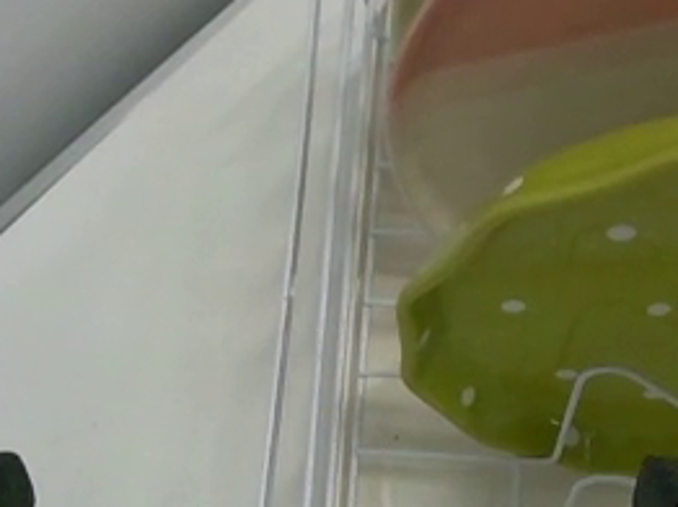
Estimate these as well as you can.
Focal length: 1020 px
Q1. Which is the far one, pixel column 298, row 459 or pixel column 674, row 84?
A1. Pixel column 298, row 459

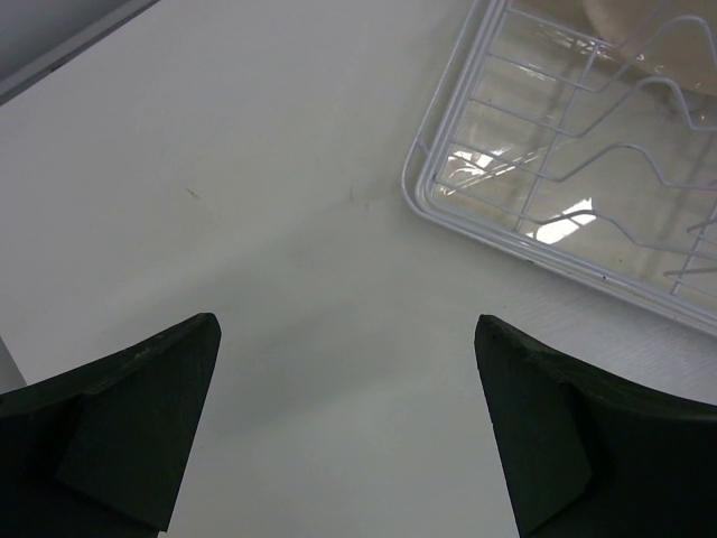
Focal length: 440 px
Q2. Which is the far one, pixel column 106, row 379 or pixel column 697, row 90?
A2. Pixel column 697, row 90

